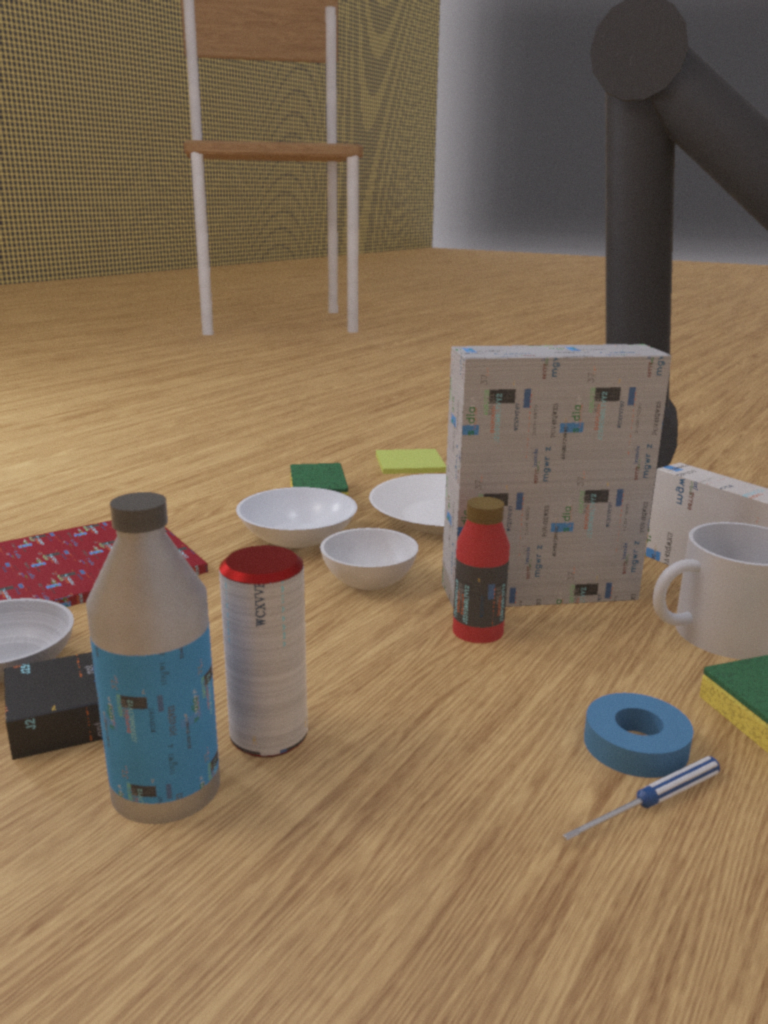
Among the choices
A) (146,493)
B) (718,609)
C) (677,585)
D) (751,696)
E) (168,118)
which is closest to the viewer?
(146,493)

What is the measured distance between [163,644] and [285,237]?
430.5 cm

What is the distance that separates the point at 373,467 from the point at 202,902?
2.475 ft

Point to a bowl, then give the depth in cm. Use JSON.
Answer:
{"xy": [296, 515], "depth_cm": 94.6}

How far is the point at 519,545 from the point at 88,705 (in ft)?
1.243

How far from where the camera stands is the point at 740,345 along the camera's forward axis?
83.31 inches

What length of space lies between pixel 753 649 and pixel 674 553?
0.590 ft

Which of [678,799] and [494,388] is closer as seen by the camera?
[678,799]

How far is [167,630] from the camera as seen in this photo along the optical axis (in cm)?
45.6

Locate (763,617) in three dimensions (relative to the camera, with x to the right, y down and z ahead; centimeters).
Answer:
(30.2, 8.4, 66.7)

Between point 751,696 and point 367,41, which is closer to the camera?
point 751,696

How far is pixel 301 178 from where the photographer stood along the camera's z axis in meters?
4.469

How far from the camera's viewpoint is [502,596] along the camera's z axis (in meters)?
0.693

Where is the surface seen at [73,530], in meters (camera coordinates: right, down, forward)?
(-0.331, 0.020, 0.894)

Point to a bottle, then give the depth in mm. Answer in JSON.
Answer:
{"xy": [481, 573], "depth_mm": 678}

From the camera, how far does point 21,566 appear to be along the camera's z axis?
808 millimetres

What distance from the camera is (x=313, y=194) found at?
457.6cm

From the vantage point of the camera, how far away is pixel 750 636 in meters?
0.674

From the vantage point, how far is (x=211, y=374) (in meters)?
1.704
